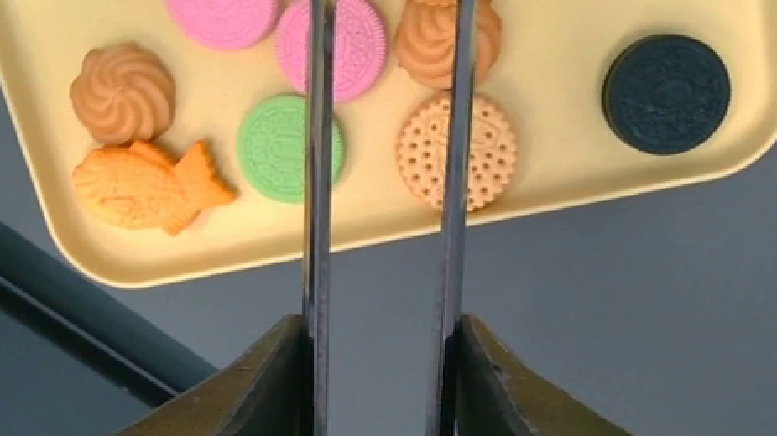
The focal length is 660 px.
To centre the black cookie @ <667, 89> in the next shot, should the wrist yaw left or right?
right
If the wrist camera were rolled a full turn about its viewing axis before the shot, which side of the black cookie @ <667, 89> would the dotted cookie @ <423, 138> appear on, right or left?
left
